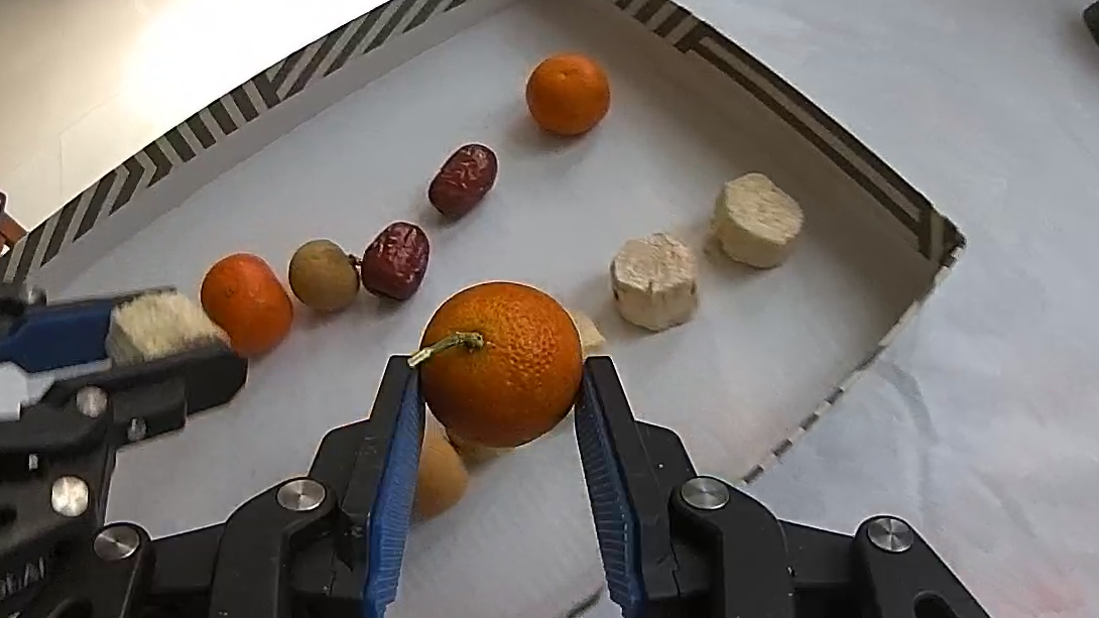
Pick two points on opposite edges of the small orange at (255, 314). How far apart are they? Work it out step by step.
Actual span: about 3.4 cm
Endpoints: (216, 262), (278, 344)
Span in the image = sqrt((278 - 216)^2 + (344 - 262)^2) = 103 px
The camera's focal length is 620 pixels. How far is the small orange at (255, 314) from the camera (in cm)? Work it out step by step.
Depth = focal length * actual span / span in the image = 620 * 3.4 / 103 = 20.5 cm
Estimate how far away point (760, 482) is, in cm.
16.1
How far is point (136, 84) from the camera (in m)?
1.620
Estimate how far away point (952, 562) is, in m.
0.131
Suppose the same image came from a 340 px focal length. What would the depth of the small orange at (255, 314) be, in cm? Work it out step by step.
Depth = focal length * actual span / span in the image = 340 * 3.4 / 103 = 11.2 cm
